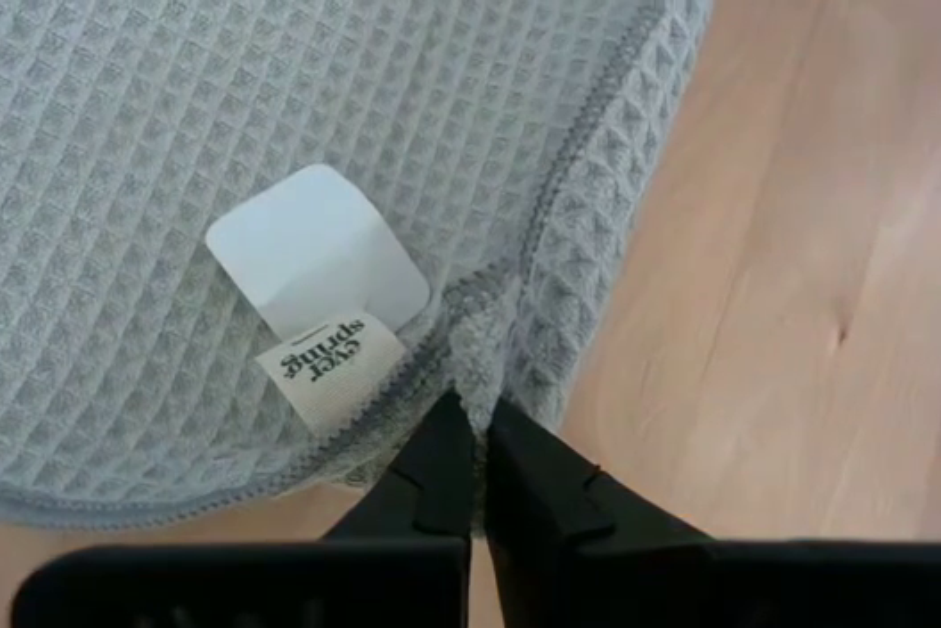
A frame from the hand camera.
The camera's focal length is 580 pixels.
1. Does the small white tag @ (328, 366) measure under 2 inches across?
Yes
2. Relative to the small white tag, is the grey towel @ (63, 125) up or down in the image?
up
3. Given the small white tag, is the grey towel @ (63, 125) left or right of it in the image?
left
